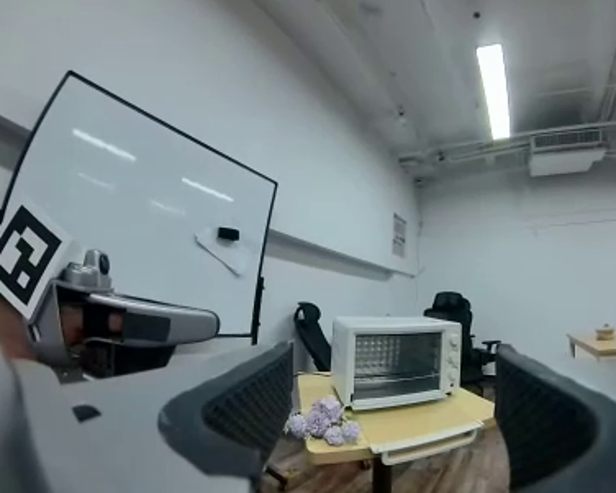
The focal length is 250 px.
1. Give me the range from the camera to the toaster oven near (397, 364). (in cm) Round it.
Its depth is about 94 cm.
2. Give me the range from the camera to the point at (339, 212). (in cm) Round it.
Its depth is about 217 cm.
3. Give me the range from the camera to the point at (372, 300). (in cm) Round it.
Its depth is about 271 cm.
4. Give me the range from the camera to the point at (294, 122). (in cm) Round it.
Its depth is about 181 cm.
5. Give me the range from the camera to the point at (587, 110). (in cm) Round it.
Its depth is about 145 cm.
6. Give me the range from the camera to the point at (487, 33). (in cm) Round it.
Its depth is about 133 cm.
